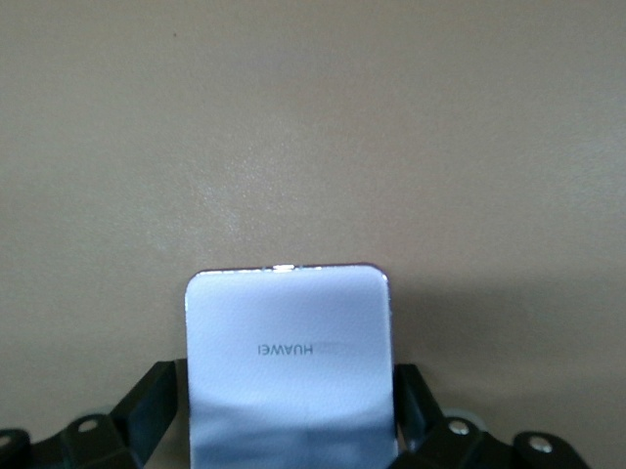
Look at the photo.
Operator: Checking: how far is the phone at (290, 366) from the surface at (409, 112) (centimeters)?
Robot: That's roughly 11.3 centimeters.
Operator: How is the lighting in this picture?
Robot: The lighting is rather dim and uneven, with soft shadows toward the bottom.
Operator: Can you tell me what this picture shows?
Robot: A pale, rounded rectangular Huawei device sits between two black gripper fingers against a plain beige-brown surface.
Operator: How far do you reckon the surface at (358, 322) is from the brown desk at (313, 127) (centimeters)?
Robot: Estimated: 8.3 centimeters.
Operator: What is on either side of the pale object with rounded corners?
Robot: Black gripper fingers
